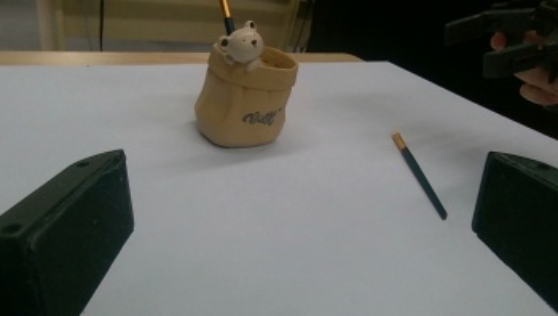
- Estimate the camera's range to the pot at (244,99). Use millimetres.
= 282
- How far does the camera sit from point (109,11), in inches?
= 55.6
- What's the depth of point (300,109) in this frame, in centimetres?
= 42.5
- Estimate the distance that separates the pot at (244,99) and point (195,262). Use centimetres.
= 13.9
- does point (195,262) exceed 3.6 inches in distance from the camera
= Yes
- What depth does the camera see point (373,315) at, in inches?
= 7.8
